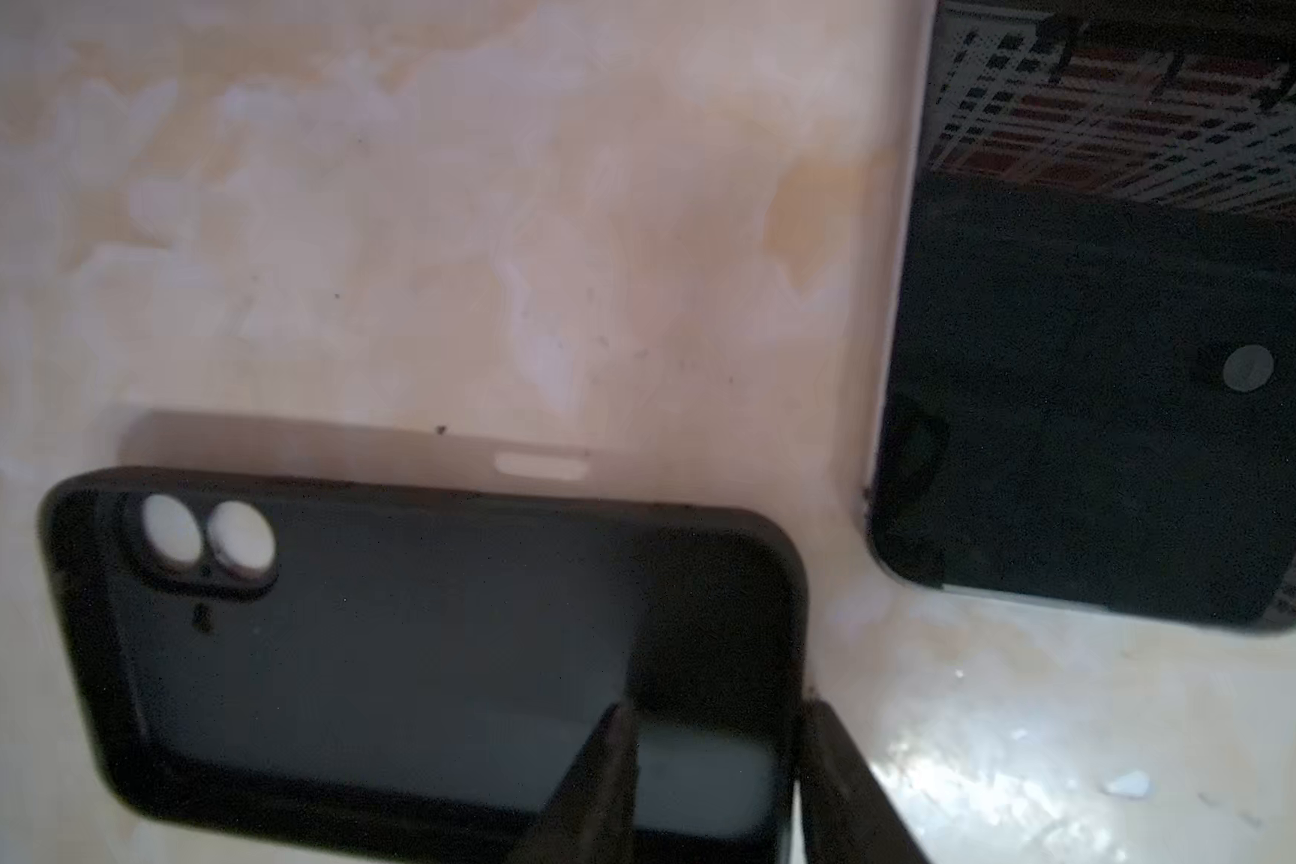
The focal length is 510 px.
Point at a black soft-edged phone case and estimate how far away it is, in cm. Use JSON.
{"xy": [367, 701], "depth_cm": 10.5}
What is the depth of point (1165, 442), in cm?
7.5
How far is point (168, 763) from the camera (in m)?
0.11
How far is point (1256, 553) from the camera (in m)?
0.08
